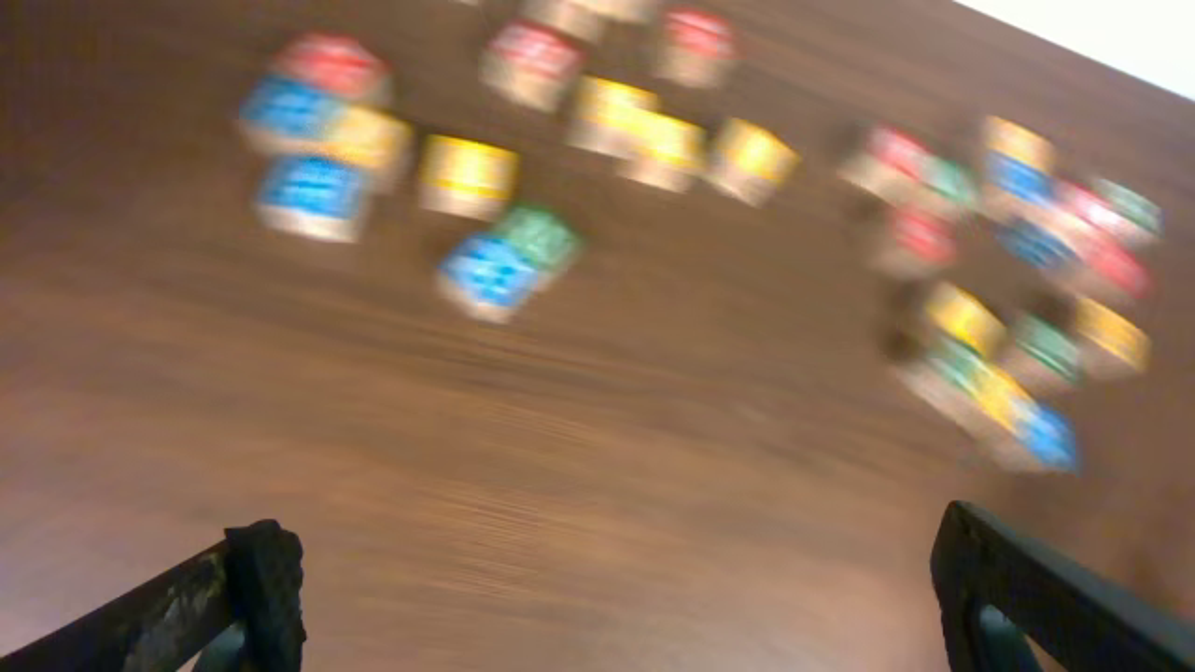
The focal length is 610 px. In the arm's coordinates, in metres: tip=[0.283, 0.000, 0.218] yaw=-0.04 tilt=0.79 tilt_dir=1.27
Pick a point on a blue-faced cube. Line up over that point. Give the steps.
Blue-faced cube: at (312, 195)
Where the gripper would land: (482, 530)
Gap right in the image ~ -0.095 m
Gap up in the image ~ 0.158 m
Image right, in the arm's axes = (cos(yaw), sin(yaw)) = (cos(-0.04), sin(-0.04)) = (0.999, -0.040)
Image up, in the arm's axes = (-sin(yaw), cos(yaw)) = (0.040, 0.999)
Move = gap right * image right + gap up * image up = -0.095 * (0.999, -0.040) + 0.158 * (0.040, 0.999) = (-0.089, 0.162) m
Target = tip + move = (0.283, 0.000) + (-0.089, 0.162) = (0.194, 0.162) m
Length of the move = sqrt((-0.089)**2 + 0.162**2) = 0.185 m
Lined up to begin with (within 0.02 m)? 0.185 >= 0.02, so no
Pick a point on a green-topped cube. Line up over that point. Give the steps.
Green-topped cube: at (533, 226)
Where the gripper would land: (482, 530)
Gap right in the image ~ 0.015 m
Gap up in the image ~ 0.156 m
Image right, in the arm's axes = (cos(yaw), sin(yaw)) = (cos(-0.04), sin(-0.04)) = (0.999, -0.040)
Image up, in the arm's axes = (-sin(yaw), cos(yaw)) = (0.040, 0.999)
Move = gap right * image right + gap up * image up = 0.015 * (0.999, -0.040) + 0.156 * (0.040, 0.999) = (0.021, 0.155) m
Target = tip + move = (0.283, 0.000) + (0.021, 0.155) = (0.304, 0.155) m
Length of the move = sqrt(0.021**2 + 0.155**2) = 0.156 m
Lined up to begin with (within 0.02 m)? 0.156 >= 0.02, so no
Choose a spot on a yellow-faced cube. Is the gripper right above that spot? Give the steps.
Yellow-faced cube: at (467, 178)
Where the gripper would land: (482, 530)
Gap right in the image ~ -0.021 m
Gap up in the image ~ 0.179 m
Image right, in the arm's axes = (cos(yaw), sin(yaw)) = (cos(-0.04), sin(-0.04)) = (0.999, -0.040)
Image up, in the arm's axes = (-sin(yaw), cos(yaw)) = (0.040, 0.999)
Move = gap right * image right + gap up * image up = -0.021 * (0.999, -0.040) + 0.179 * (0.040, 0.999) = (-0.014, 0.180) m
Target = tip + move = (0.283, 0.000) + (-0.014, 0.180) = (0.269, 0.180) m
Length of the move = sqrt((-0.014)**2 + 0.180**2) = 0.181 m
Lined up (within 0.02 m)? 0.181 >= 0.02, so no
